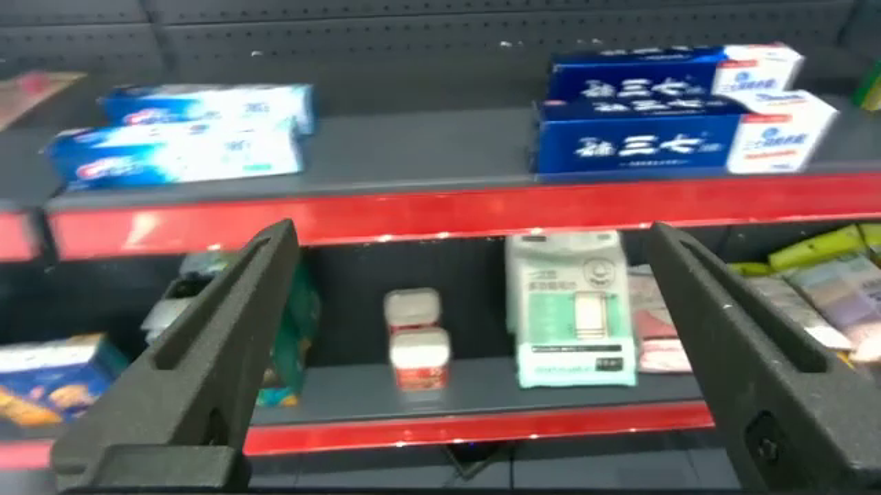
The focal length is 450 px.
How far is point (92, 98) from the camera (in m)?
0.500
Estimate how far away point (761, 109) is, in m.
0.350
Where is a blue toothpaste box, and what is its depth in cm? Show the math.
Position in the image: (163, 103)
Edges: (105, 109), (311, 109)
Size in the image = 311 − 105 = 206 px
Physical size ≈ 20.0 cm
Distance = focal length × physical size / size in the image = 450 × 20.0 / 206 = 43.7 cm
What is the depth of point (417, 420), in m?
0.632
